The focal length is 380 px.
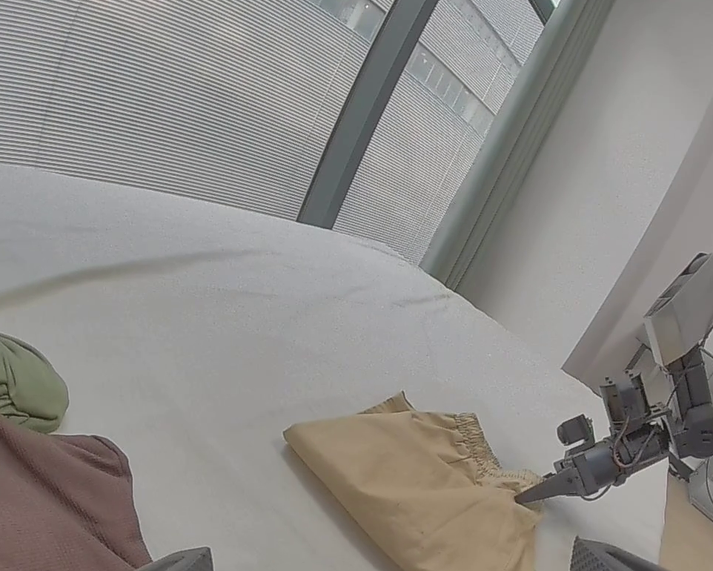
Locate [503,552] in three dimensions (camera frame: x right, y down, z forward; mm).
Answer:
(132, 237, 276)

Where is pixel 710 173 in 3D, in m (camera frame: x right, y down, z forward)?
(2.280, -0.851, 1.924)

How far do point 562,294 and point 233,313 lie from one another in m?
1.899

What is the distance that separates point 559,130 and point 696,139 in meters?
0.764

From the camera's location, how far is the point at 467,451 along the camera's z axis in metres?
0.429

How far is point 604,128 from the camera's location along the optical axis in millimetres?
1847

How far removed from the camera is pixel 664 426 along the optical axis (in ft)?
1.143

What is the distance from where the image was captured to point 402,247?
6.679ft

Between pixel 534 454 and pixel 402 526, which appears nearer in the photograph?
pixel 402 526

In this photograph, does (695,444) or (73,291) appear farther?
(73,291)

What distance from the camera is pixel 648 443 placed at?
339 mm

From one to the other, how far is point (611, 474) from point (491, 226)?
75.29 inches

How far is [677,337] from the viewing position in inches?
13.80

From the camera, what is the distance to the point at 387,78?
1455mm

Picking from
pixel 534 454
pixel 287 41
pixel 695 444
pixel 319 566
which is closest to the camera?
pixel 319 566

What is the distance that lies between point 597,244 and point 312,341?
1870 mm

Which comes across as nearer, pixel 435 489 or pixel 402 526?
pixel 402 526

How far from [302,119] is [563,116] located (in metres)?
1.515

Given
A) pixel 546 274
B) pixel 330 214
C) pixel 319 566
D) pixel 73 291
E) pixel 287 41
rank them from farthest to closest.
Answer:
pixel 546 274 > pixel 330 214 > pixel 287 41 > pixel 73 291 > pixel 319 566

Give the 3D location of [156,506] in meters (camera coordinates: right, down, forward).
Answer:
(-0.155, 0.160, 0.241)

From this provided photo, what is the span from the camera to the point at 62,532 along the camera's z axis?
0.171 metres

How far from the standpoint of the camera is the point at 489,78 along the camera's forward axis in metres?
1.830

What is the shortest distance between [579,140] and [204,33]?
6.233ft
